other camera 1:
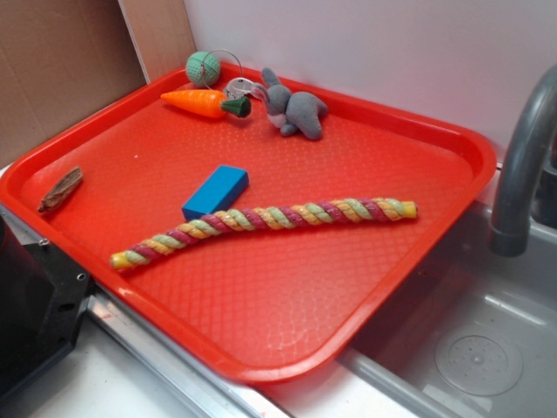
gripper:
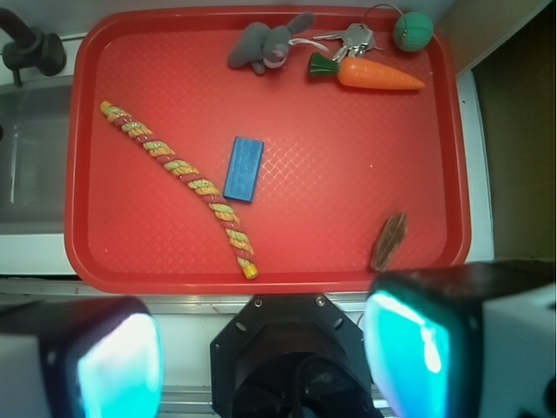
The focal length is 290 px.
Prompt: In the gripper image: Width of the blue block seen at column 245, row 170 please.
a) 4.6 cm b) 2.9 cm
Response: b) 2.9 cm

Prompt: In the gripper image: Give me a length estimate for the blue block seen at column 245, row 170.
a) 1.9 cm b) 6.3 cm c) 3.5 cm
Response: b) 6.3 cm

